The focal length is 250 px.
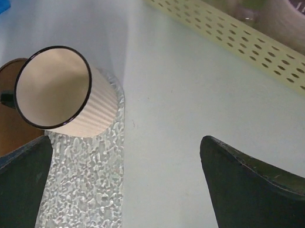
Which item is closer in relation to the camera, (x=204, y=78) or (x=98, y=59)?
(x=204, y=78)

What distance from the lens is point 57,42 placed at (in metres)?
0.371

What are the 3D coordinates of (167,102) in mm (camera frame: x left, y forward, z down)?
(-18, 320, -14)

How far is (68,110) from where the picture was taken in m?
0.326

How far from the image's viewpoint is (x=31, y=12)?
15.47 inches

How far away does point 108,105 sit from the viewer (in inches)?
11.42

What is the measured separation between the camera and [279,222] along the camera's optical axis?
78 millimetres

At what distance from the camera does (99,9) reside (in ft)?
1.209

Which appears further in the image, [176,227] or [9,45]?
[9,45]

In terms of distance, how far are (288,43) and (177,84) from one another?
0.123 meters

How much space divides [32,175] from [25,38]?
0.343 m

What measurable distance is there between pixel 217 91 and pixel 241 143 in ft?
0.220

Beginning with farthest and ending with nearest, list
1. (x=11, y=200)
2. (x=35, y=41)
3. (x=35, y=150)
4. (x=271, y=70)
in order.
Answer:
(x=35, y=41)
(x=271, y=70)
(x=35, y=150)
(x=11, y=200)

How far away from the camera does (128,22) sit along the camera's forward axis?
354 millimetres

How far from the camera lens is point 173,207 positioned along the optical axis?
0.962 feet

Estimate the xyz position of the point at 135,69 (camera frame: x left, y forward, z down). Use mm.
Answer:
(24, 337, -60)

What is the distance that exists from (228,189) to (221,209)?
0.58 inches

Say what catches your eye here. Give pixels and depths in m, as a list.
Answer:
- tipped cup (63, 97): 0.310 m
